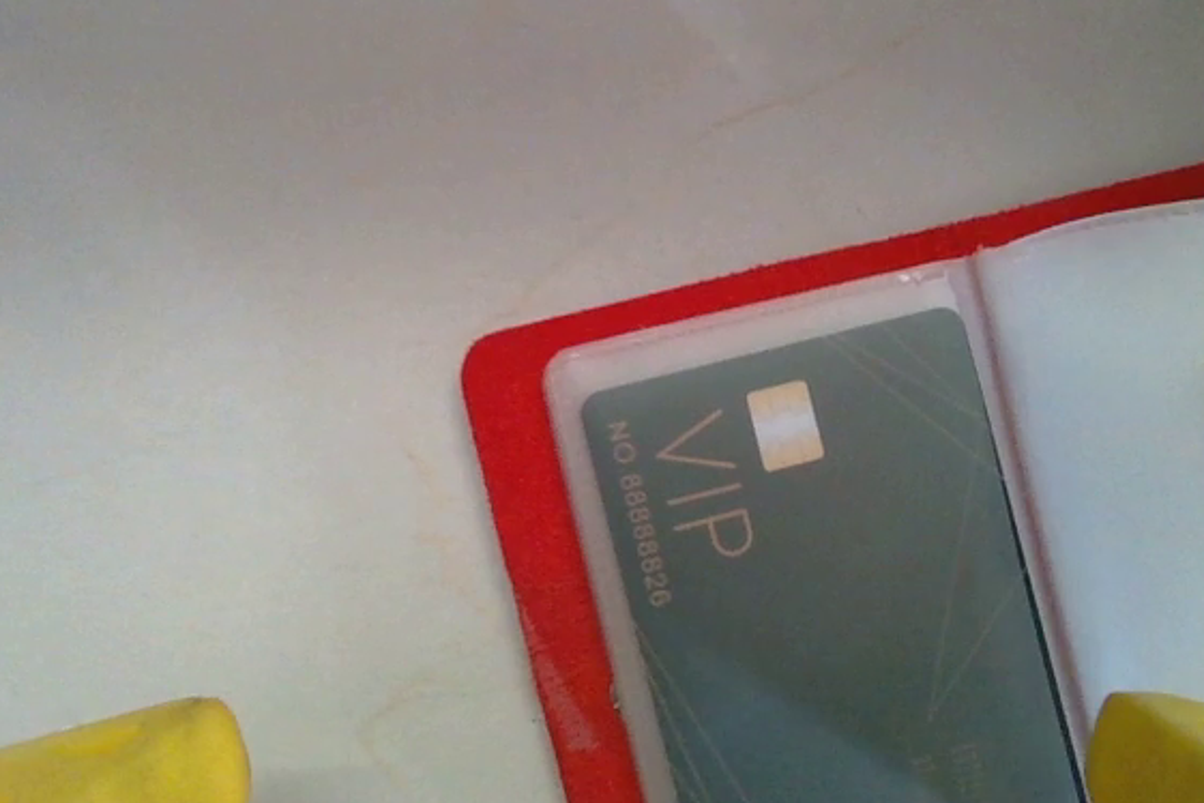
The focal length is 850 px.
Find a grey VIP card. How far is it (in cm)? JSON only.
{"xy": [808, 512], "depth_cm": 12.3}
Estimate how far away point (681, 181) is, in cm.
12.7
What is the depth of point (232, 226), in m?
0.124
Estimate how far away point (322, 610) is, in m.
0.121
